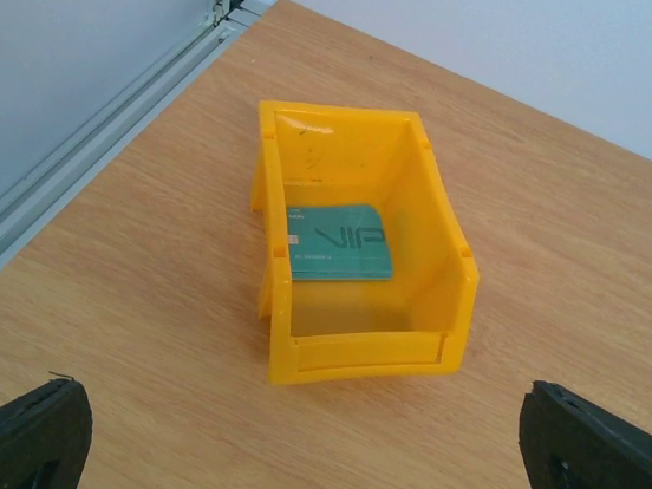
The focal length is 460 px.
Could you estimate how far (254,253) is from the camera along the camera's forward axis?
1.108ft

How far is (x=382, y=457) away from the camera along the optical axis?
280 millimetres

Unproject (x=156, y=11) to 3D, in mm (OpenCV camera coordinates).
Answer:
(-169, -233, 449)

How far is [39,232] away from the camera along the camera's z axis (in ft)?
1.006

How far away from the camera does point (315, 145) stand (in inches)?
13.47

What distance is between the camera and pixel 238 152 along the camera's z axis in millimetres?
388

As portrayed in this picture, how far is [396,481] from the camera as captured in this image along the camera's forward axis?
0.274 m

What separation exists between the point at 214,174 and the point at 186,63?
0.557 feet

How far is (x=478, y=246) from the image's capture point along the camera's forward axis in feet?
1.291

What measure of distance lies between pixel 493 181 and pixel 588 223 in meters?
0.097

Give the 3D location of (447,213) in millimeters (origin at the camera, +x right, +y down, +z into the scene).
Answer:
(76, -20, 297)

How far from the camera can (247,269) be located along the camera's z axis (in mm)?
329

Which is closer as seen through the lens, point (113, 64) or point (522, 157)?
point (113, 64)

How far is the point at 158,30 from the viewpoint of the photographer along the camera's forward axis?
0.469 meters

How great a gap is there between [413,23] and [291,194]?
10.84 inches

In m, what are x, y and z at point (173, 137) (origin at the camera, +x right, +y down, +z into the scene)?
(-0.128, -0.090, 0.381)

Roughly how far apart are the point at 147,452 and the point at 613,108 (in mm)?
539

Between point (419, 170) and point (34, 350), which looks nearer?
point (34, 350)

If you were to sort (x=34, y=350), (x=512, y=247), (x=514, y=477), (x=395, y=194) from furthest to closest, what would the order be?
(x=512, y=247) → (x=395, y=194) → (x=514, y=477) → (x=34, y=350)

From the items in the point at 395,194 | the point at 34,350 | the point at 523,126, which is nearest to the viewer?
the point at 34,350

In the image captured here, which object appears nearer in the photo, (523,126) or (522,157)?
(522,157)

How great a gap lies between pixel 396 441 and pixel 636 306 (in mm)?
252

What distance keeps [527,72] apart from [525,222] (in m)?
0.187
